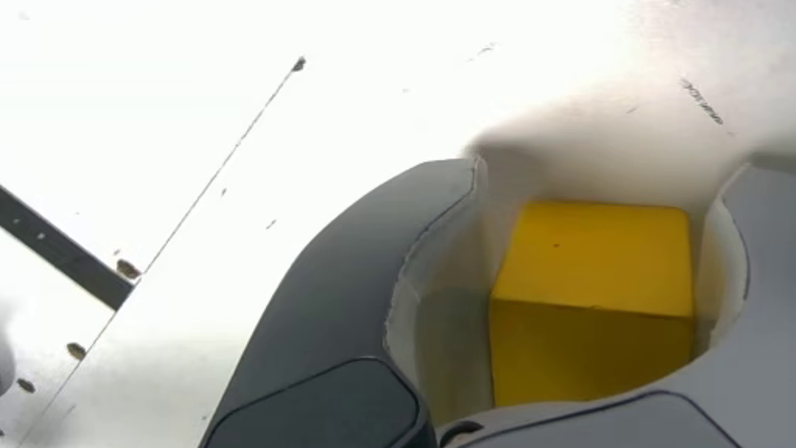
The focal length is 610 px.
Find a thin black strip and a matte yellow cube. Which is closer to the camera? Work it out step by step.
Thin black strip: at (25, 231), depth ≈ 21.1 cm
Matte yellow cube: at (591, 297), depth ≈ 11.7 cm
Depths: 11.7 < 21.1
Answer: matte yellow cube
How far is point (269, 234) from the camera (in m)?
0.182
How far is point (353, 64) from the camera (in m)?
0.146
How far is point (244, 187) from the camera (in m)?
0.175
